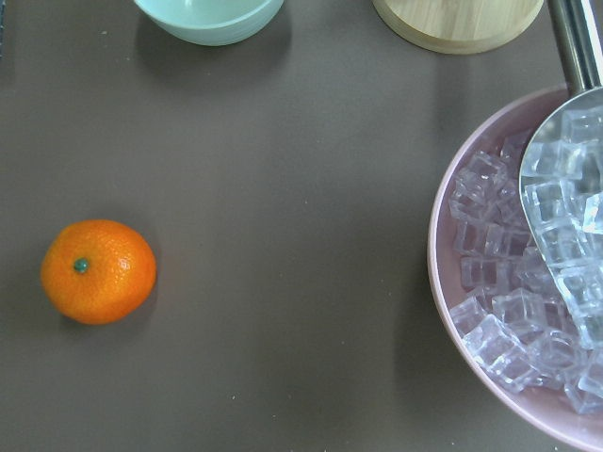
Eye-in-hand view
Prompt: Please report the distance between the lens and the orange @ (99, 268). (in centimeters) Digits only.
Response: 28.6

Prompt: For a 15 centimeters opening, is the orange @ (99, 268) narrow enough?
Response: yes

